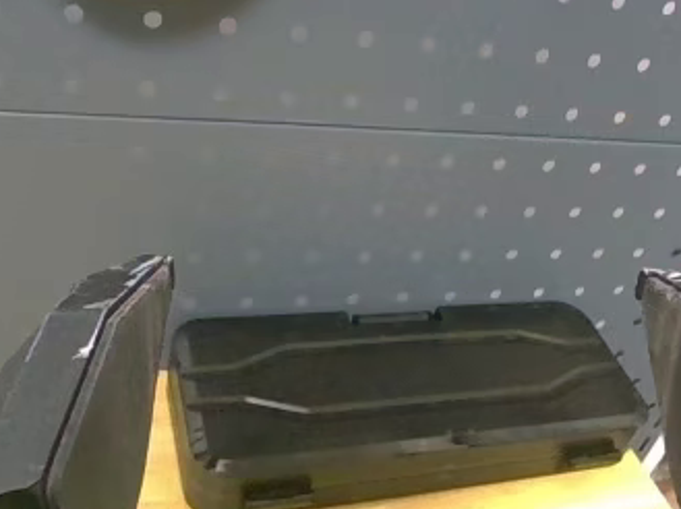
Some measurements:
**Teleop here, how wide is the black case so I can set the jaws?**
about 80 mm

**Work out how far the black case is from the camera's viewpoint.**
about 329 mm

